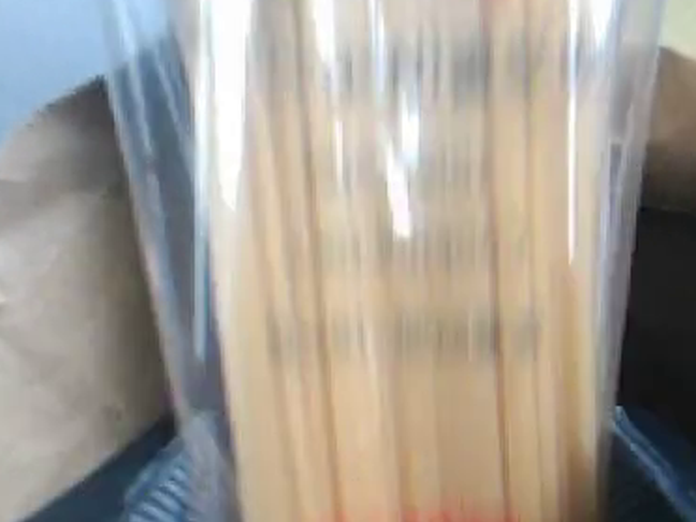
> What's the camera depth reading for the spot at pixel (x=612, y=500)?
~11.0 centimetres
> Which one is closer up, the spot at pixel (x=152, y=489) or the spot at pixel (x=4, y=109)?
the spot at pixel (x=152, y=489)
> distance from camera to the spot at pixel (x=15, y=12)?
~84.5 centimetres
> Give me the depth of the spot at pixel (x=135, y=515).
~8.9 centimetres
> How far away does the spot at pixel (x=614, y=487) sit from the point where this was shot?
~10.9 centimetres
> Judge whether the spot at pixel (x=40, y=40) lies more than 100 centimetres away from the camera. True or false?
false
